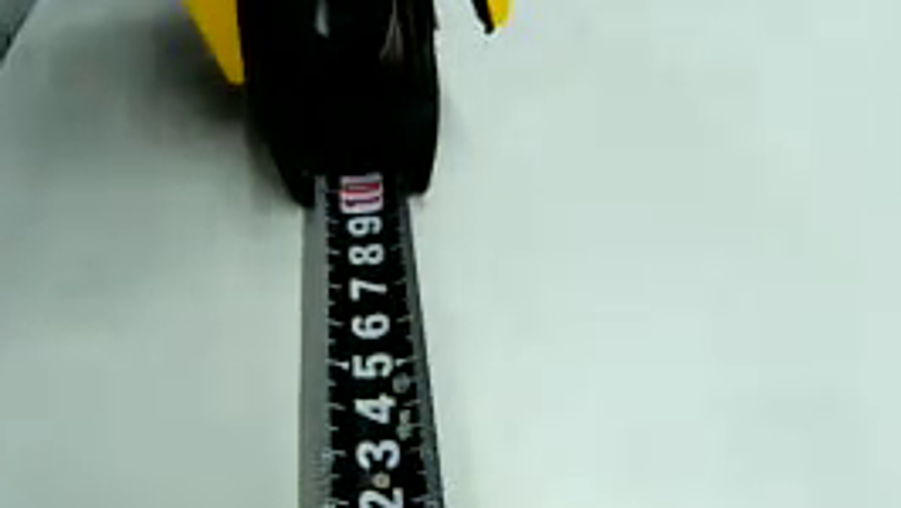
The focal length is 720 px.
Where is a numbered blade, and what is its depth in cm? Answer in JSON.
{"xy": [374, 452], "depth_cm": 13.0}
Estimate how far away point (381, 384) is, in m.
0.140
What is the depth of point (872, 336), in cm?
15.0
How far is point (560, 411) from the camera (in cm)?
14.7
